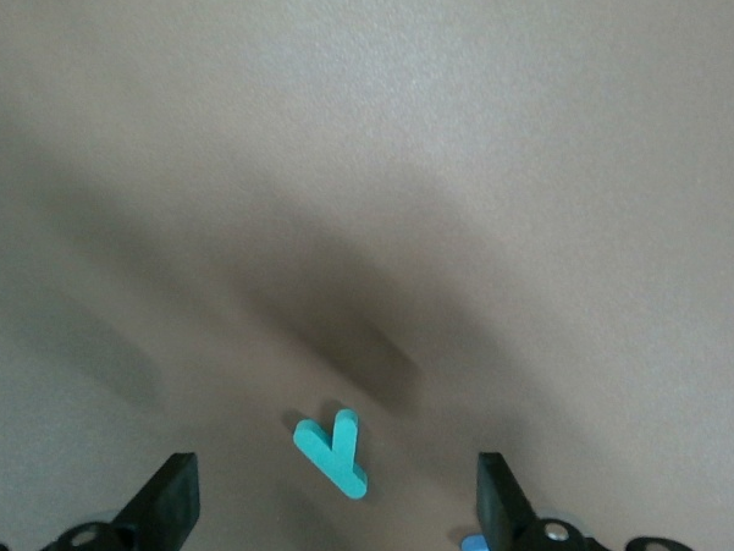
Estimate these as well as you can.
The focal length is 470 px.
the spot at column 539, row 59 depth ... 14.5 centimetres
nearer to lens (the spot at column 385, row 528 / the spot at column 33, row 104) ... the spot at column 33, row 104
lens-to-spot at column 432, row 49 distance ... 14.5 centimetres
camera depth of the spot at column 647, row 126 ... 14.9 centimetres
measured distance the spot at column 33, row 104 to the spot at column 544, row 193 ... 16.6 centimetres
